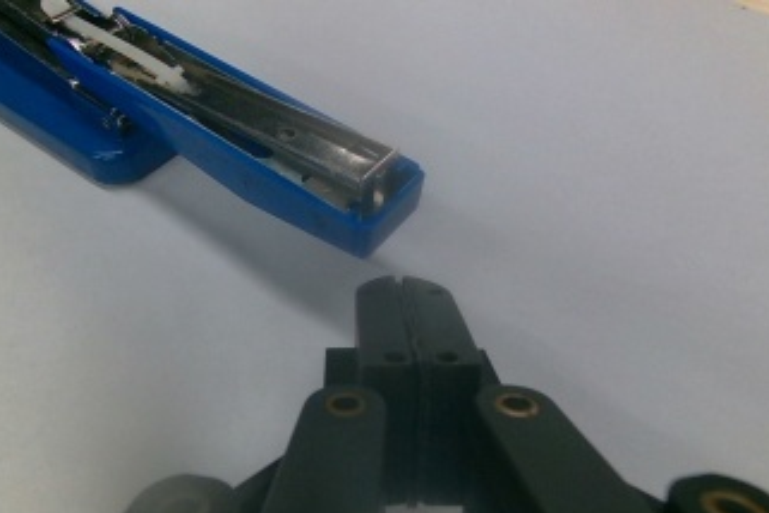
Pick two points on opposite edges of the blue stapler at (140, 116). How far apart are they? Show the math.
Actual size ≈ 4.7 cm
Edge pixels: (106, 183), (181, 38)
Apparent size = √((181 - 106)² + (183 - 38)²) = 163 px
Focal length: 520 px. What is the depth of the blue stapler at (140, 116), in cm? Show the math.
Depth = focal length · actual size / apparent size = 520 · 4.7 / 163 = 15.0 cm
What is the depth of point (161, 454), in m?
0.115
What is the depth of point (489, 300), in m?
0.141
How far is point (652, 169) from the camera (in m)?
0.172
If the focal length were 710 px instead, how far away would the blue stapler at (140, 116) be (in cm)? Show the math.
Depth = focal length · actual size / apparent size = 710 · 4.7 / 163 = 20.5 cm
